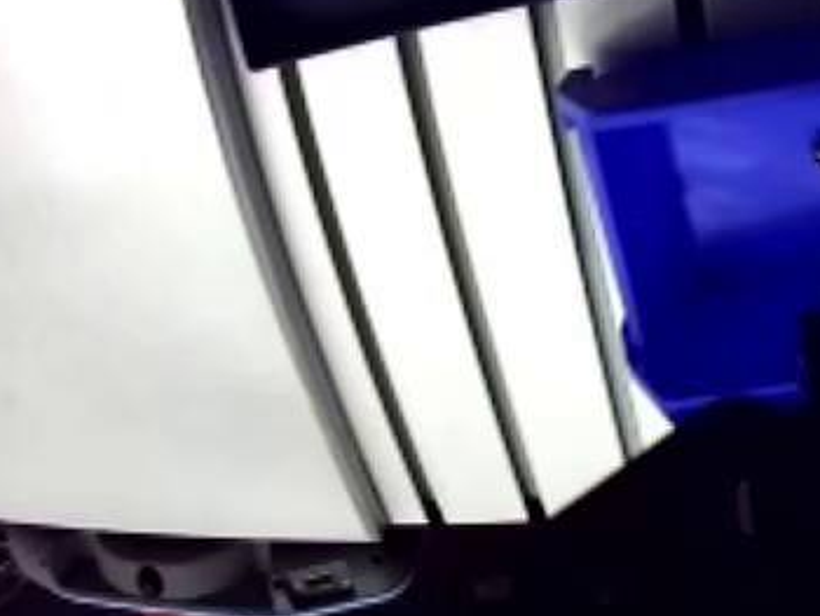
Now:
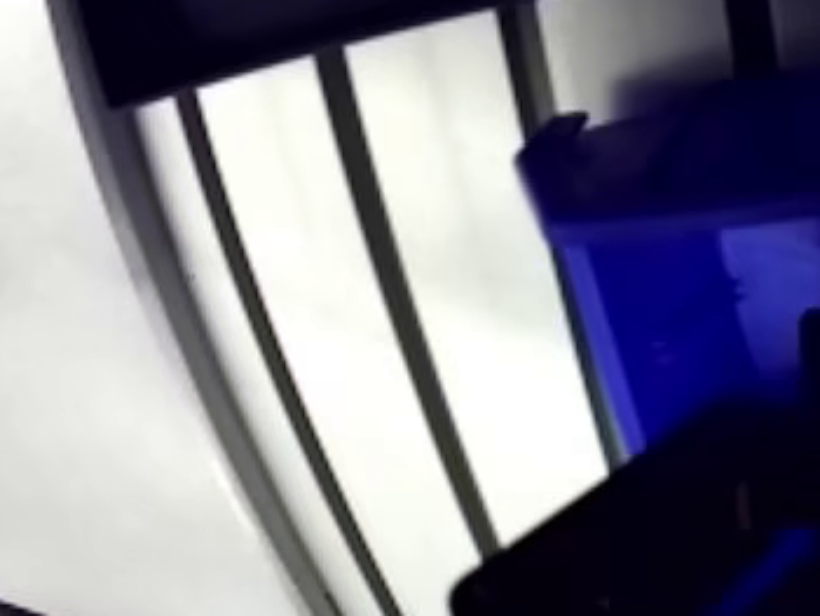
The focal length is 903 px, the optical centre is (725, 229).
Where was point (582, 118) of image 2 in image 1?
[589, 71]
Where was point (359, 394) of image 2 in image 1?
[409, 282]
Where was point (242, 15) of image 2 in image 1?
[346, 6]
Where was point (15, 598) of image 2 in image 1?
[59, 519]
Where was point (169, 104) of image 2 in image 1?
[275, 75]
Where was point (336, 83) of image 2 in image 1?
[410, 55]
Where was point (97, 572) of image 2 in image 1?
[153, 473]
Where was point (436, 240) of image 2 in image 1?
[478, 161]
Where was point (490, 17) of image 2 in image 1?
[523, 11]
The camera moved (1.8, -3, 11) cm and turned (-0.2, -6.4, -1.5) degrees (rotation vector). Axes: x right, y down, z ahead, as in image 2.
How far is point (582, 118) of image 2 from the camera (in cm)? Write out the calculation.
In image 1: (589, 71)
Lens distortion: small
With the camera's turn undone = (589, 71) rotated by (0.2, 6.4, 1.5) degrees = (695, 67)
Parallax in x = 695 - 582 = 113 px
Pixels from centre = 695 - 725 = -30 px
Depth = (focal length * move right - pixels from centre * move ahead) / parallax = (903 * 1.8 - (-30) * 11) / 113 = (1625.4 - (-330)) / 113 = 1955.4 / 113 = 17.3 cm
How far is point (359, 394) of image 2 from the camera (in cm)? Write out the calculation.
In image 1: (409, 282)
Lens distortion: too large to triangulate
Depth: about 23.6 cm
